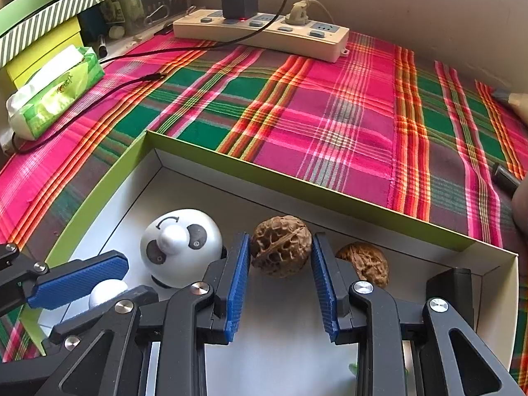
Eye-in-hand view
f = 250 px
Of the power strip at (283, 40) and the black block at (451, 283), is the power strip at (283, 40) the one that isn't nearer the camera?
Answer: yes
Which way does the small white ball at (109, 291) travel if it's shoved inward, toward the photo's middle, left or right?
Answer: right
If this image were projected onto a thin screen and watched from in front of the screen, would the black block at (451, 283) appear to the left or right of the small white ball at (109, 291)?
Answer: right
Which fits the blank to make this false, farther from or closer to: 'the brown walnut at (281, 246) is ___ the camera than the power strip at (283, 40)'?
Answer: farther from
